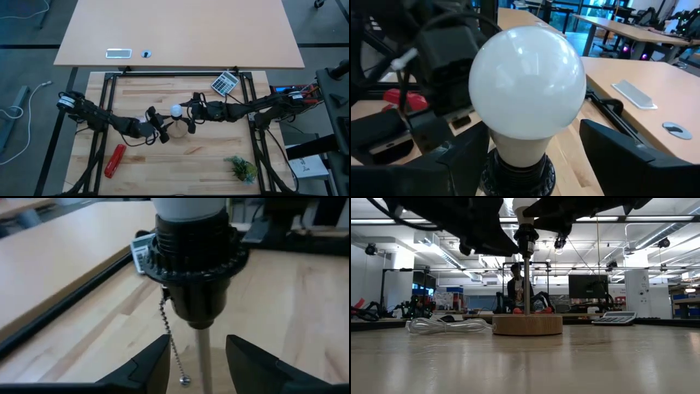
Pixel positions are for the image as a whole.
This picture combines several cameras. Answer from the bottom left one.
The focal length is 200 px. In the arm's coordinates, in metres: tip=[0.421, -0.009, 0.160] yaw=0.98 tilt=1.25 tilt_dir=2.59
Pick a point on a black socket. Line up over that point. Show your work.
Black socket: at (195, 252)
Going straight down, the gripper lands at: (199, 342)
Gap right in the picture ≈ 0.001 m
Gap up in the picture ≈ 0.011 m
Picture right, in the arm's axes = (cos(yaw), sin(yaw)) = (cos(0.98), sin(0.98)) = (0.557, 0.830)
Picture up, in the arm's axes = (-sin(yaw), cos(yaw)) = (-0.830, 0.557)
Move = gap right × picture right + gap up × picture up = 0.001 × (0.557, 0.830) + 0.011 × (-0.830, 0.557) = (-0.009, 0.007) m
Target = tip + move = (0.421, -0.009) + (-0.009, 0.007) = (0.412, -0.002) m
Length of the move = √((-0.009)² + 0.007²) = 0.011 m
Lined up before moving (within 0.02 m)? 0.011 < 0.02, so yes
